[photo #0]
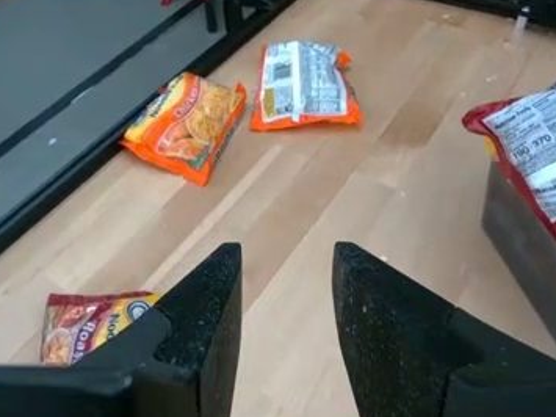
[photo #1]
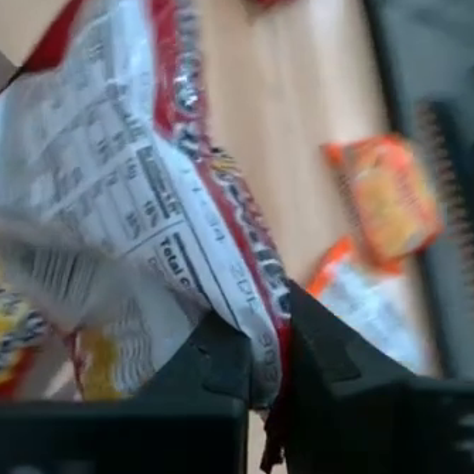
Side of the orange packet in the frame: right.
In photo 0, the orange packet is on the left.
